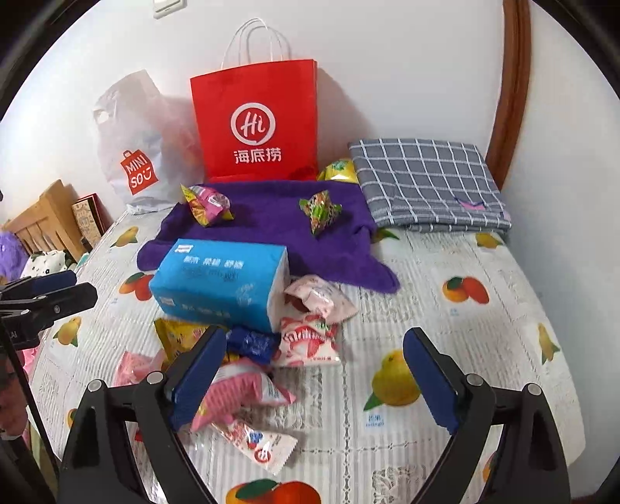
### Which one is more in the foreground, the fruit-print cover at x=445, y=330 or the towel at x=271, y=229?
fruit-print cover

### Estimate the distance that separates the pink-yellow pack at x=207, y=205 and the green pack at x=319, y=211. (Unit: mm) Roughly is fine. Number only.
175

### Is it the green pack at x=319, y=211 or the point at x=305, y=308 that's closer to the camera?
point at x=305, y=308

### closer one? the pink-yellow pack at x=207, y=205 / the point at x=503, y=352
point at x=503, y=352

